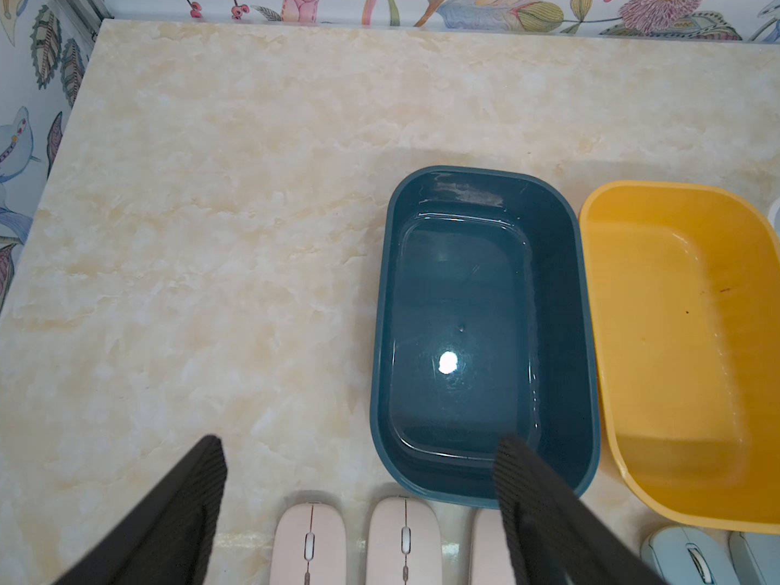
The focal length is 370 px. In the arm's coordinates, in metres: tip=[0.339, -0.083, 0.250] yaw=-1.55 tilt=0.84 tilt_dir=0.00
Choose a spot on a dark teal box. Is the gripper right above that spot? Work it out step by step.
Dark teal box: pixel (477, 327)
Spot straight below the gripper: (358, 418)
Error right in the picture ≈ 0.112 m
Error up in the picture ≈ 0.073 m
Picture right, in the arm's axes = (cos(yaw), sin(yaw)) = (cos(-1.55), sin(-1.55)) = (0.021, -1.000)
Picture up, in the arm's axes = (-sin(yaw), cos(yaw)) = (1.000, 0.021)
Move = error right × picture right + error up × picture up = 0.112 × (0.021, -1.000) + 0.073 × (1.000, 0.021) = (0.075, -0.110) m
Goal = tip + move = (0.339, -0.083) + (0.075, -0.110) = (0.414, -0.193) m
Distance to move = √(0.075² + (-0.110)²) = 0.133 m
Lined up (within 0.02 m)? 0.133 ≥ 0.02, so no
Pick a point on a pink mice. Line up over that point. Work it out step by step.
Pink mice: pixel (308, 542)
Spot straight below the gripper: (358, 418)
Error right in the picture ≈ -0.038 m
Error up in the picture ≈ -0.079 m
Picture right, in the arm's axes = (cos(yaw), sin(yaw)) = (cos(-1.55), sin(-1.55)) = (0.021, -1.000)
Picture up, in the arm's axes = (-sin(yaw), cos(yaw)) = (1.000, 0.021)
Move = error right × picture right + error up × picture up = -0.038 × (0.021, -1.000) + (-0.079) × (1.000, 0.021) = (-0.080, 0.036) m
Goal = tip + move = (0.339, -0.083) + (-0.080, 0.036) = (0.259, -0.047) m
Distance to move = √((-0.080)² + 0.036²) = 0.088 m
Lined up to begin with (within 0.02 m)? 0.088 ≥ 0.02, so no
